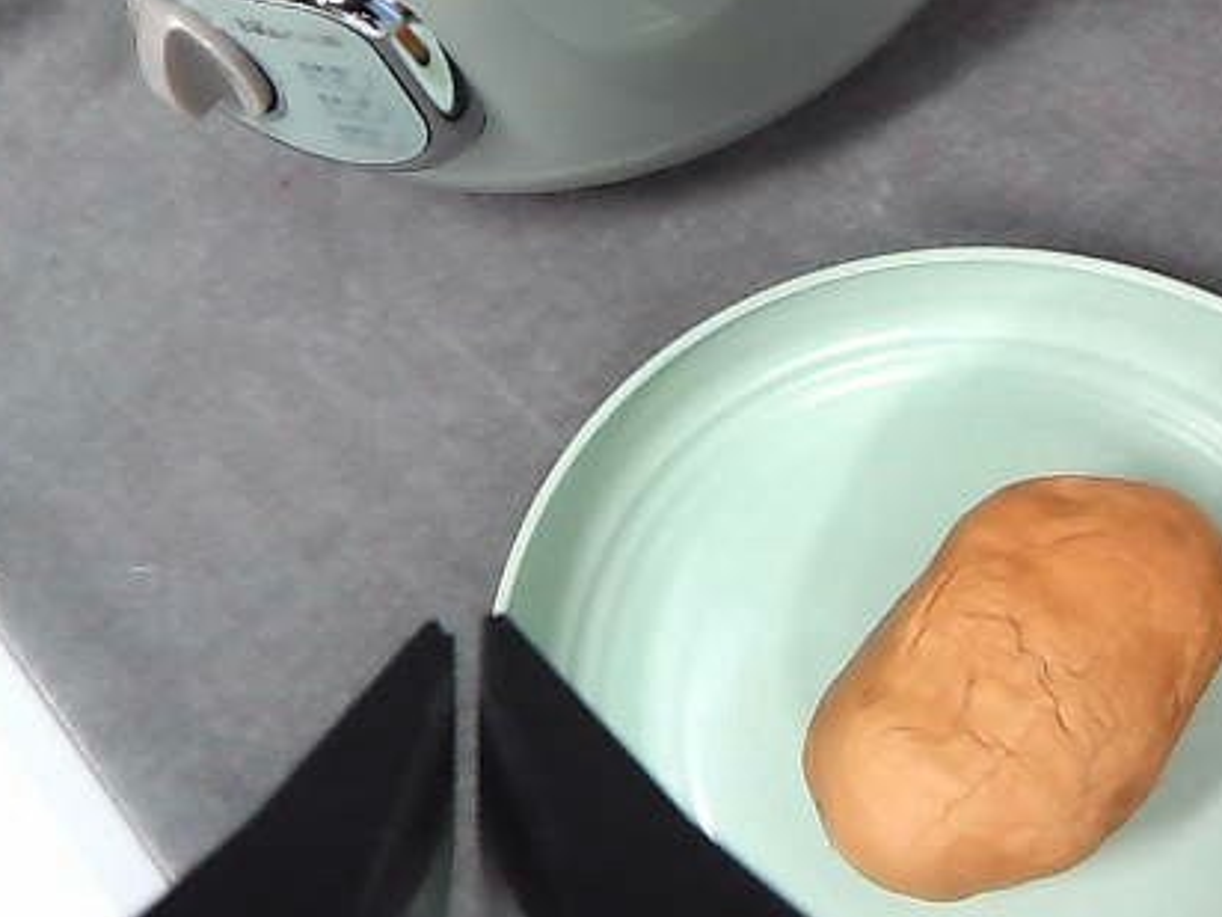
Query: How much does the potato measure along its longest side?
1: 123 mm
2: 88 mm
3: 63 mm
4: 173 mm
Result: 2
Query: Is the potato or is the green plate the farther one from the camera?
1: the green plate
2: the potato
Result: 1
